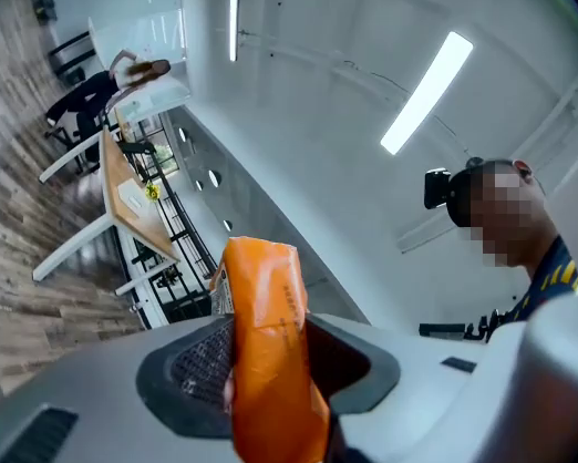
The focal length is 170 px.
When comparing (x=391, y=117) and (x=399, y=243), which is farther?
(x=399, y=243)

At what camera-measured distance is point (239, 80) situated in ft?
10.358

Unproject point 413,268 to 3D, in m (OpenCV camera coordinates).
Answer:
(2.043, 0.588, 2.415)

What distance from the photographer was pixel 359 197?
2.714 metres

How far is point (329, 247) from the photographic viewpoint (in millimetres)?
2285

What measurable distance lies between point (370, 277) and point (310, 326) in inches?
102.53

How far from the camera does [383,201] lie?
8.077ft

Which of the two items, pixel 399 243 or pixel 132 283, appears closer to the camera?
pixel 132 283

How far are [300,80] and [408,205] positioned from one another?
9.042ft

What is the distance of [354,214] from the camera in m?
2.627

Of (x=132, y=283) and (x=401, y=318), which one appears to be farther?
(x=401, y=318)

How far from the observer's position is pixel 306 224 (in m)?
2.325

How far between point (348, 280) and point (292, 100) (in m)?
3.284

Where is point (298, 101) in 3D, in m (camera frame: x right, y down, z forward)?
(0.230, -2.424, 2.688)

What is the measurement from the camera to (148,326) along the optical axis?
49.72 inches

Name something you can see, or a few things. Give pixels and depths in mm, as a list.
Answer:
- packet (267, 376): 76 mm

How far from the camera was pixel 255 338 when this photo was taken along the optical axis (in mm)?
81

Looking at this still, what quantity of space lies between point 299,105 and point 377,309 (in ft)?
11.897
